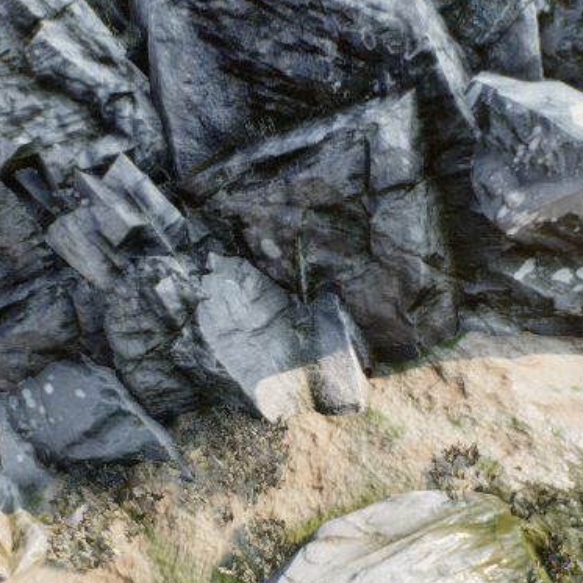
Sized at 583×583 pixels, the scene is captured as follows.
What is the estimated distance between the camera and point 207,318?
30.5 feet

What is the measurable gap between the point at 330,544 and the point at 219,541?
190cm

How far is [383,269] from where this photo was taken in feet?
30.8

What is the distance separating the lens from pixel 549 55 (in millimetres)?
10747

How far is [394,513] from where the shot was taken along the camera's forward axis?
7.48 metres

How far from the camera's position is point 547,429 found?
8.45m

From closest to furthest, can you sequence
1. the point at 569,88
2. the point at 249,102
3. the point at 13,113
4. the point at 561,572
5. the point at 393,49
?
the point at 561,572
the point at 13,113
the point at 393,49
the point at 249,102
the point at 569,88

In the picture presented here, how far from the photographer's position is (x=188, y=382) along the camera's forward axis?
31.3 feet

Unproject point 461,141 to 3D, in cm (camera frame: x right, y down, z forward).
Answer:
(307, -261, 938)

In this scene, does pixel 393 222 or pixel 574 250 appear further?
pixel 574 250

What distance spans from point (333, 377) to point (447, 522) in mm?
3253

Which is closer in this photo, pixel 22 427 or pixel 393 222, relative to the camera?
pixel 393 222

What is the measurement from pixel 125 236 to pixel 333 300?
156 inches

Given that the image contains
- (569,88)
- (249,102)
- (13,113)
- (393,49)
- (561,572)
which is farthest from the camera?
(569,88)

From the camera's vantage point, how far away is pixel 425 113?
9295 millimetres

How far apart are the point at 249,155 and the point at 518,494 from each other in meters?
7.27

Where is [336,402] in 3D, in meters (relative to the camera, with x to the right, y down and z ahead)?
(0.86, 2.14, 9.25)

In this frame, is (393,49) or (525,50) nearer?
(393,49)

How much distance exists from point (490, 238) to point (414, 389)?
334cm

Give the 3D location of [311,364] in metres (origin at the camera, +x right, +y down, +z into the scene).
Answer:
(0.40, 1.47, 9.52)

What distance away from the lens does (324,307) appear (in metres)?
9.77

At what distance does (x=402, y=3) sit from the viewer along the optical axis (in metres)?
9.02

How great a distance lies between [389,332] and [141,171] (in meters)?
5.55
